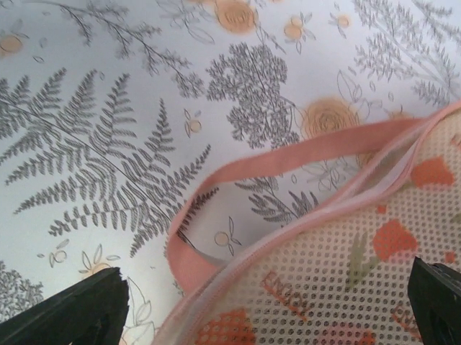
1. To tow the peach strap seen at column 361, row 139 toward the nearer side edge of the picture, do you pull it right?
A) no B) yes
B
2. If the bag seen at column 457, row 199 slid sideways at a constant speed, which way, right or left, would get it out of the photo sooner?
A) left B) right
B
